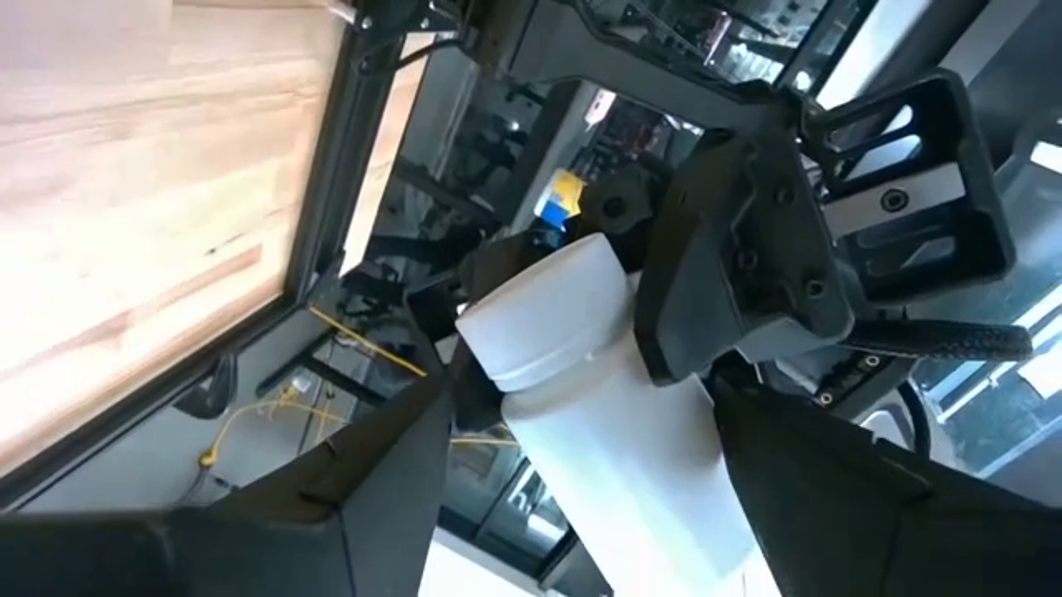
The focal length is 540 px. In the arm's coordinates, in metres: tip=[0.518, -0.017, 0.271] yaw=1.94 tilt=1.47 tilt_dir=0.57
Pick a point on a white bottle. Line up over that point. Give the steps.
White bottle: pixel (618, 436)
Going straight down, the gripper lands at: (493, 344)
Gap right in the image ≈ -0.003 m
Gap up in the image ≈ 0.011 m, ignoring height (the point only appears below the landing spot because of the viewpoint)
Image right, in the arm's axes = (cos(yaw), sin(yaw)) = (cos(1.94), sin(1.94)) = (-0.361, 0.933)
Image up, in the arm's axes = (-sin(yaw), cos(yaw)) = (-0.933, -0.361)
Move = gap right · image right + gap up · image up = -0.003 · (-0.361, 0.933) + 0.011 · (-0.933, -0.361) = (-0.009, -0.007) m
Target = tip + move = (0.518, -0.017) + (-0.009, -0.007) = (0.509, -0.024) m
Length of the move = √((-0.009)² + (-0.007)²) = 0.011 m
Lined up before moving (within 0.02 m)? 0.011 < 0.02, so yes
